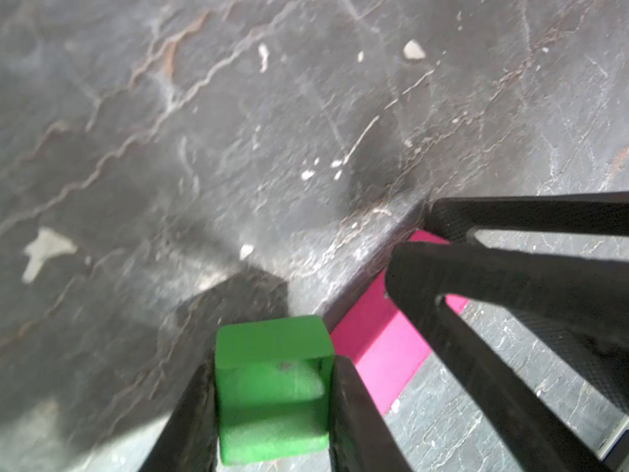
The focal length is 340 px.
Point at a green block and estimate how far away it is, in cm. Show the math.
Position in the image: (271, 388)
Opposite edges: (216, 395), (330, 386)
Size in pixels = √((330 - 216)² + (395 - 386)²) = 114 px
True size ≈ 2.7 cm
Depth = focal length · true size / size in pixels = 340 · 2.7 / 114 = 8.1 cm
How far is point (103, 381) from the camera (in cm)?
7.9
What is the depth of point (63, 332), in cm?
7.3
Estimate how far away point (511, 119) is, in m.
0.130
